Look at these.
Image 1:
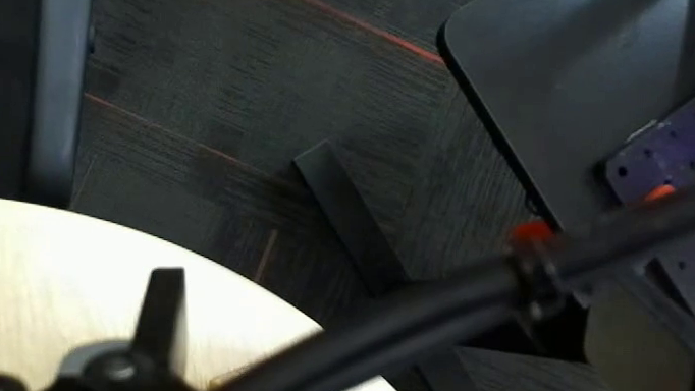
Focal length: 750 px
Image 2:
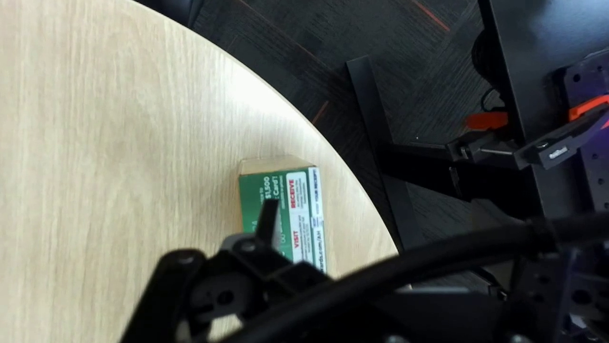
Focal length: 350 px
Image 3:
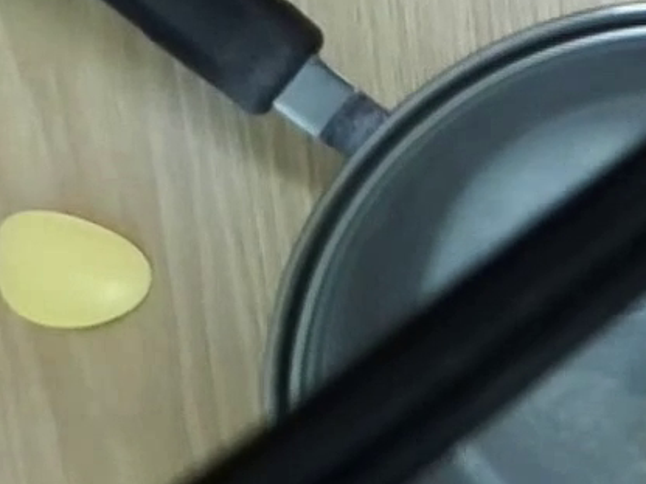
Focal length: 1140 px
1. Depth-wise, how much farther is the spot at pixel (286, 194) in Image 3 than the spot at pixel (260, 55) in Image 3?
0.4 feet.
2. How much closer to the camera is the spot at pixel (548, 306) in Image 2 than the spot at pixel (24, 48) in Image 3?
0.9 feet.
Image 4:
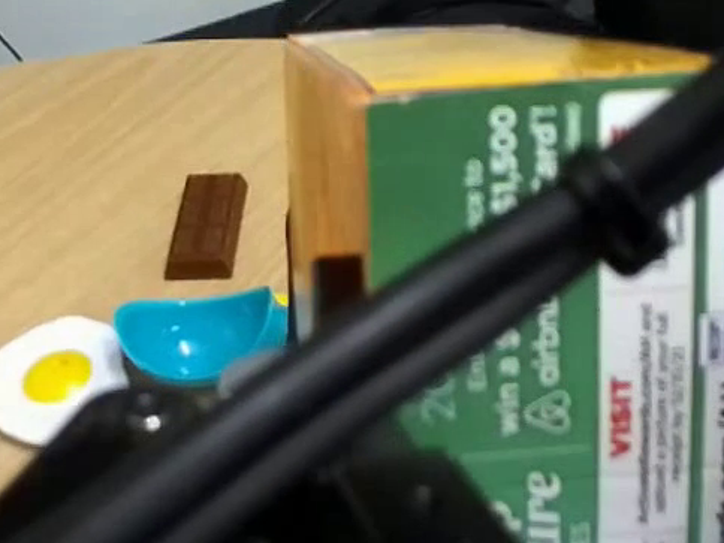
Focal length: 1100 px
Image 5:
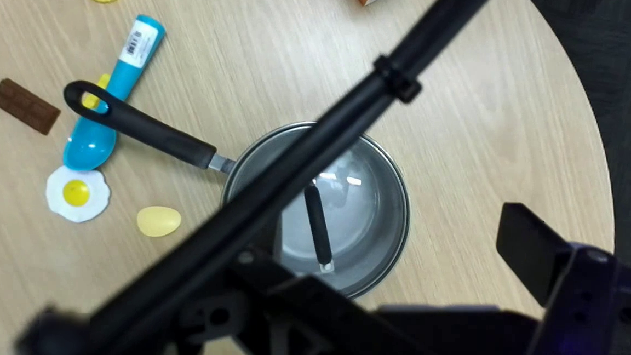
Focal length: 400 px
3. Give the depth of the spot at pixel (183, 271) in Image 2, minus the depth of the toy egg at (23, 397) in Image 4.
-1.2 feet.
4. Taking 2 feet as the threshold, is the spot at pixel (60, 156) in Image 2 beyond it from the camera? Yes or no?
No.
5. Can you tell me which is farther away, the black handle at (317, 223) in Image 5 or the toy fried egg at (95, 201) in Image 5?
The toy fried egg.
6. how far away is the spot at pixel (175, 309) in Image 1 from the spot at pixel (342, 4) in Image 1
4.2 feet.
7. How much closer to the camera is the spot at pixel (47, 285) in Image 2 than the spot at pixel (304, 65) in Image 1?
3.3 feet.
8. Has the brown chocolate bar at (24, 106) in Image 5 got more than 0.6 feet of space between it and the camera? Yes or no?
Yes.
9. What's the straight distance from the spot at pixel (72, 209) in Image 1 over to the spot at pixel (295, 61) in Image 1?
1.5 feet.
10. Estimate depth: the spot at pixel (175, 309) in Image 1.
0.4 feet.
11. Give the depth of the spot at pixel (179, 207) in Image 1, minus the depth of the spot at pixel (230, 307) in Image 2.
3.6 feet.
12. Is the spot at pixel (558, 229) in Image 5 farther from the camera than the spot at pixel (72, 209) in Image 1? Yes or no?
No.
